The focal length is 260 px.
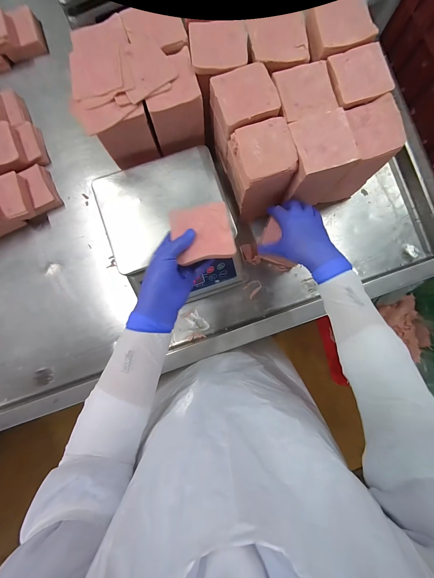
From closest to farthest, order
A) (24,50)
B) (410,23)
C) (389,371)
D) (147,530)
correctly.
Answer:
(147,530) → (389,371) → (410,23) → (24,50)

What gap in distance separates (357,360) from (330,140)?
0.329 metres

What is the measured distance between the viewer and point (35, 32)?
0.617 meters

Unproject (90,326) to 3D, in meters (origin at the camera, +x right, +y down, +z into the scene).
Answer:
(-0.285, 0.085, 0.581)

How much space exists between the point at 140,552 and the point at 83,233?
22.52 inches

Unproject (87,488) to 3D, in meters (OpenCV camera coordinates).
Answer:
(-0.130, 0.200, 0.259)

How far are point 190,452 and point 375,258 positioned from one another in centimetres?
55.3

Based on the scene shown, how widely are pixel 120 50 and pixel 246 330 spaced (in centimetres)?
52.6

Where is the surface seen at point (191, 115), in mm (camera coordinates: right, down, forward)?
(-44, -298, 442)

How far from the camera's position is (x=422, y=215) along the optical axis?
1.869ft

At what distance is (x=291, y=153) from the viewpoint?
0.403 metres

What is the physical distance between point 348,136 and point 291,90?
0.121 m

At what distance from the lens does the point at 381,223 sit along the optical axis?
1.938ft

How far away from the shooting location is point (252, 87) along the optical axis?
0.401 meters

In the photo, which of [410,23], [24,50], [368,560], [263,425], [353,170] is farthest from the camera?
[24,50]

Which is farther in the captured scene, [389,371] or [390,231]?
[390,231]

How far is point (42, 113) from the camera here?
0.616 metres

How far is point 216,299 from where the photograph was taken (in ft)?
1.903

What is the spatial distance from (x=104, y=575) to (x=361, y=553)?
16.6 cm

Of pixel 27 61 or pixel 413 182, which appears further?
pixel 27 61

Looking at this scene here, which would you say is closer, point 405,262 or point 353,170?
point 353,170

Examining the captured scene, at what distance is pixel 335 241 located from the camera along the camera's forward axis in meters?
0.583

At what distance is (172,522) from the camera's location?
18.5cm
